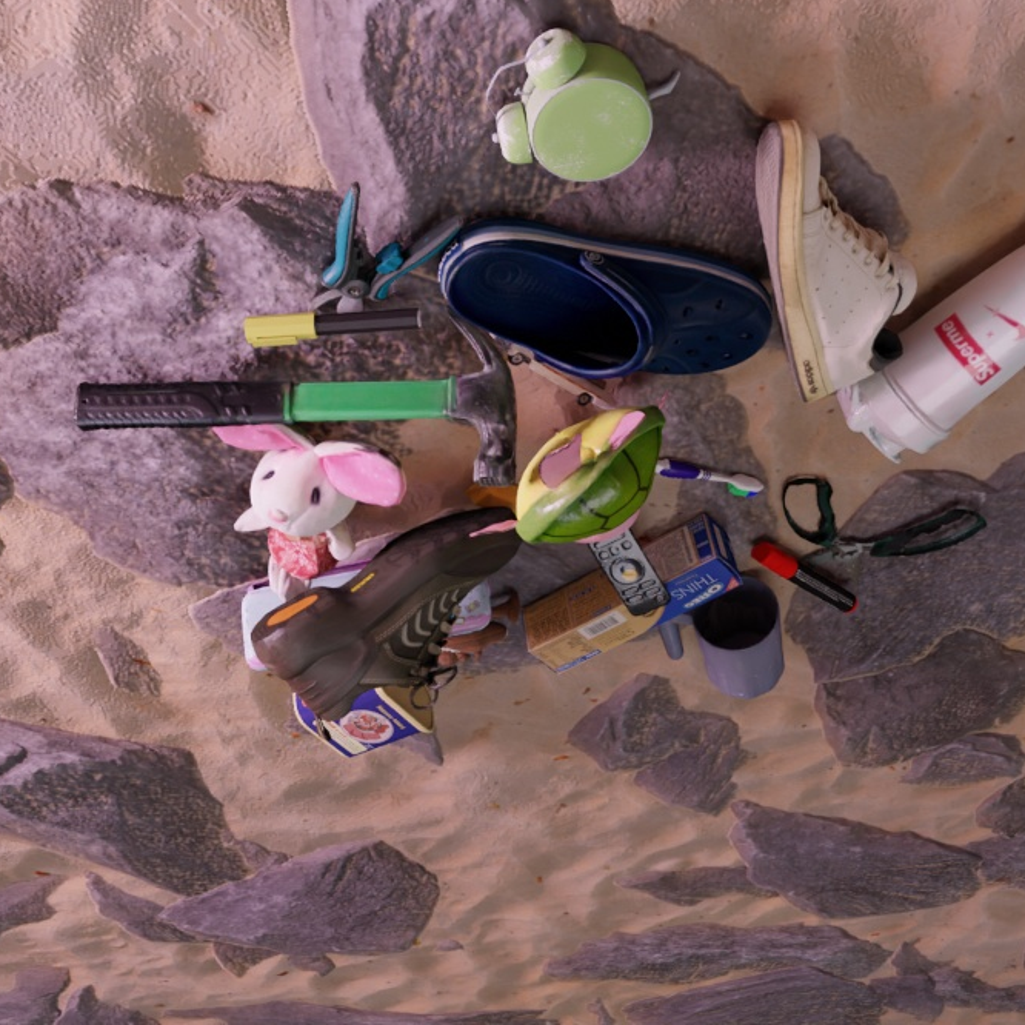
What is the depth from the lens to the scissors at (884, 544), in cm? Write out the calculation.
Opposite edges: (788, 525), (979, 511)
True span across the view ≈ 17.9 cm
Span in the image = √((979 − 788)² + (525 − 511)²) = 192 px
Focal length ≈ 1410 px
Depth = focal length × true span ÷ span in the image = 1410 × 17.9 ÷ 192 = 131.5 cm
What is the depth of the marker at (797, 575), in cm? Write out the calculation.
Opposite edges: (753, 545), (855, 608)
True span across the view ≈ 11.5 cm
Span in the image = √((855 − 753)² + (608 − 545)²) = 120 px
Depth = focal length × true span ÷ span in the image = 1410 × 11.5 ÷ 120 = 135.1 cm
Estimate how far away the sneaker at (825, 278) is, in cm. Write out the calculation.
Opposite edges: (793, 119), (870, 376)
True span across the view ≈ 19.0 cm
Span in the image = √((870 − 793)² + (376 − 119)²) = 268 px
Depth = focal length × true span ÷ span in the image = 1410 × 19.0 ÷ 268 = 100.0 cm
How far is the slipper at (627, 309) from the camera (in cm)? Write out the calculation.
Opposite edges: (438, 278), (768, 339)
True span across the view ≈ 24.1 cm
Span in the image = √((768 − 438)² + (339 − 278)²) = 336 px
Depth = focal length × true span ÷ span in the image = 1410 × 24.1 ÷ 336 = 101.1 cm
